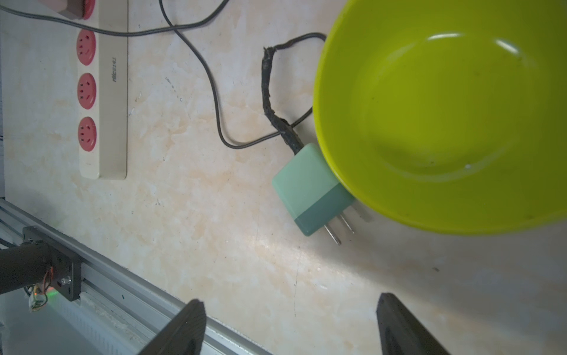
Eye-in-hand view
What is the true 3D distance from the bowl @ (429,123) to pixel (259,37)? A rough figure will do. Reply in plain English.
The distance is about 14 cm.
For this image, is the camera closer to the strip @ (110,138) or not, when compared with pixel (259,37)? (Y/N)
N
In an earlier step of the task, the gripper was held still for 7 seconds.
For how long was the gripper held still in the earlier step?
7 seconds
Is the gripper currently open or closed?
The gripper is open.
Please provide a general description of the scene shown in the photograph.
A yellow-green bowl sits at the upper right, beside a pale green plug with metal prongs and a dark cable. A white power strip with reddish-pink sockets lies at the upper left, and a metal rail runs along the lower left. Two dark gripper fingers are visible at the bottom edge.
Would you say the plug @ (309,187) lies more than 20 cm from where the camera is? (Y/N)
N
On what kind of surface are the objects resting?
A pale, marble-patterned surface
